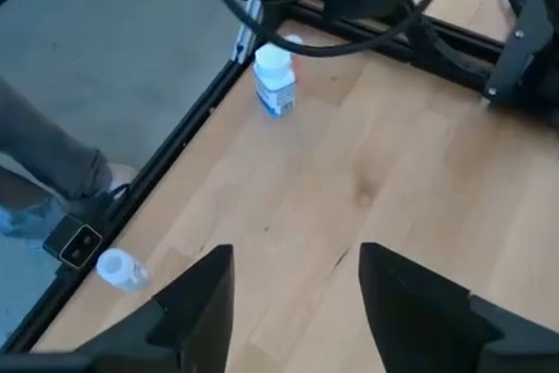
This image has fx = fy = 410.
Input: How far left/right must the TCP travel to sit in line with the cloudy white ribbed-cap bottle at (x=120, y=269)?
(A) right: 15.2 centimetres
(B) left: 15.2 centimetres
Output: B
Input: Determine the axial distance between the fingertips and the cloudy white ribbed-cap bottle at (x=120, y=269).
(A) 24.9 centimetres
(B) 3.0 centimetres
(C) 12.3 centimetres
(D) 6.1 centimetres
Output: A
